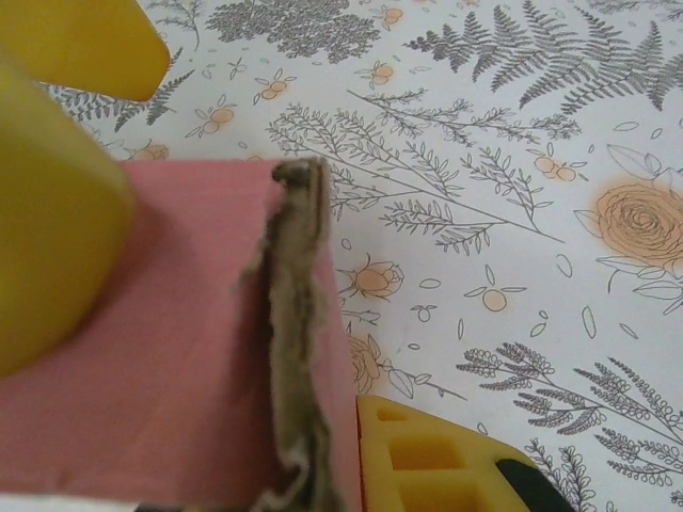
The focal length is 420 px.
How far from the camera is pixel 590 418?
0.140 metres

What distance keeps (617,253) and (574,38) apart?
0.484 ft

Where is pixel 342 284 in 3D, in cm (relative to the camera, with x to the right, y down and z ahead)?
(-0.1, 1.2, 17.3)

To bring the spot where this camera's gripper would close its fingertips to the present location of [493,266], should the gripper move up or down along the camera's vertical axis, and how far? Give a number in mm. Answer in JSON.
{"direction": "up", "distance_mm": 31}

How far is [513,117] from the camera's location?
214 millimetres

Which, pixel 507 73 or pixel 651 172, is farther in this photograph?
pixel 507 73

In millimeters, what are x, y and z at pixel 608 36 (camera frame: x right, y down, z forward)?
(155, -128, 241)

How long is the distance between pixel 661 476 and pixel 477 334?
6.9 cm

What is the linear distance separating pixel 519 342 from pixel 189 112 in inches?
8.17

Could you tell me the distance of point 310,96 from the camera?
0.769 feet

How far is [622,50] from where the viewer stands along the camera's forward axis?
0.233 metres

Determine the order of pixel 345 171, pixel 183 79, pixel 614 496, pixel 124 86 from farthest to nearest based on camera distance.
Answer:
1. pixel 183 79
2. pixel 345 171
3. pixel 614 496
4. pixel 124 86

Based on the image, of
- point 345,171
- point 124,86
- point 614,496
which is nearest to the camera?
point 124,86

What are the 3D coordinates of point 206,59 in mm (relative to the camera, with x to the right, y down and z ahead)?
(-87, -124, 261)

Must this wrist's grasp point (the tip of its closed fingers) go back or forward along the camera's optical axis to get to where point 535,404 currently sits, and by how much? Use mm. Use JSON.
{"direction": "forward", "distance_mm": 50}

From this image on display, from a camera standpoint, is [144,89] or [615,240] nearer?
[144,89]

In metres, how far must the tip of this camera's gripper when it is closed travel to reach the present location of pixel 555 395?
0.090

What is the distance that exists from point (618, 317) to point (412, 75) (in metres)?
0.163

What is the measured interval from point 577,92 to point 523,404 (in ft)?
0.557

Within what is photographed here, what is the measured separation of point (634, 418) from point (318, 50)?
0.244 meters

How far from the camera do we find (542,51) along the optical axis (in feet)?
0.782

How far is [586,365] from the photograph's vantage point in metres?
0.149

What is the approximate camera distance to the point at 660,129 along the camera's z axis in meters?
0.202

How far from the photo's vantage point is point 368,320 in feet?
0.538

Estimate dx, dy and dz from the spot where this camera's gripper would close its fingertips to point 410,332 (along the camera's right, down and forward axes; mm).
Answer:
(24, -6, 67)

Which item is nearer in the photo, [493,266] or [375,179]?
[493,266]

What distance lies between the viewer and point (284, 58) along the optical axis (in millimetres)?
254
